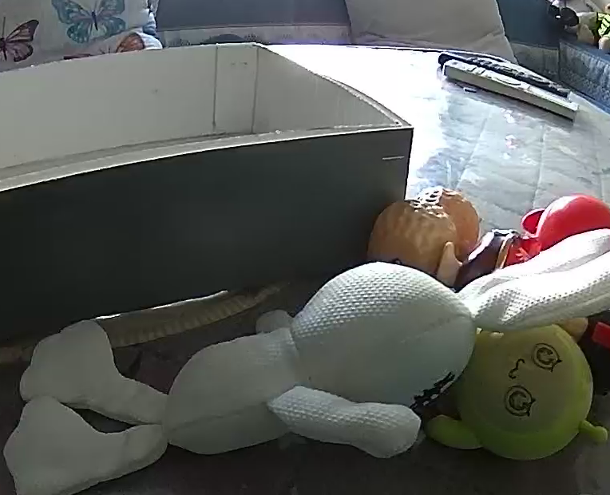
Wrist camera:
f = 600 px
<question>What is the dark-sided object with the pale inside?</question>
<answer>An open box</answer>
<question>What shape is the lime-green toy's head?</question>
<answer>Round</answer>
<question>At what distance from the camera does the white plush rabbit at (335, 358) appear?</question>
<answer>Roughly 6.8 in</answer>
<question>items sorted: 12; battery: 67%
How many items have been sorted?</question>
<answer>12 items have been sorted.</answer>
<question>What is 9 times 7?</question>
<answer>63</answer>
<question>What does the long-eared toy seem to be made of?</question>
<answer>Soft textured fabric</answer>
